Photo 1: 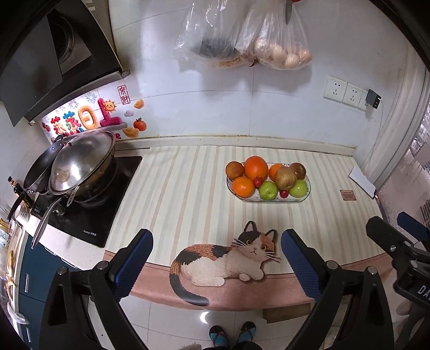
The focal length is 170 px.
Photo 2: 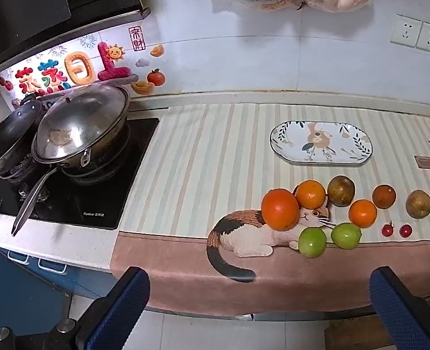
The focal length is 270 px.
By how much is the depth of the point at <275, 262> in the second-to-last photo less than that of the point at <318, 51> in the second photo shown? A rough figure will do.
30 cm
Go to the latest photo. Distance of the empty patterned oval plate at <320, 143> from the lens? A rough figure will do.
68 cm
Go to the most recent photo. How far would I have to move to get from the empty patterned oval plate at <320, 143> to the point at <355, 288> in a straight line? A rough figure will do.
39 cm
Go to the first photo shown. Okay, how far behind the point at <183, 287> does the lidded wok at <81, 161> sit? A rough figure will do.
5 cm
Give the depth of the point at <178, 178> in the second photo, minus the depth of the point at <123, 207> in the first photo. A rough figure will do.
19 cm
